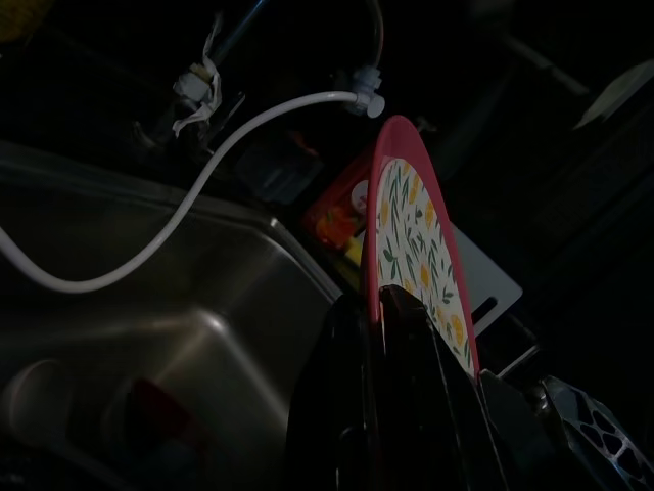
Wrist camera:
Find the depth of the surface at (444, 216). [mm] 244 mm
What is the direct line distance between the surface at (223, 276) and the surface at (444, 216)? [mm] 445 mm
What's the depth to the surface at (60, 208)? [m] 0.354 m
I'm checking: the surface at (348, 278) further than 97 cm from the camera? No
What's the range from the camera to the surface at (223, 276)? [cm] 62.0 cm
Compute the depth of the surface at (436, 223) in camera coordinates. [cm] 23.1 cm
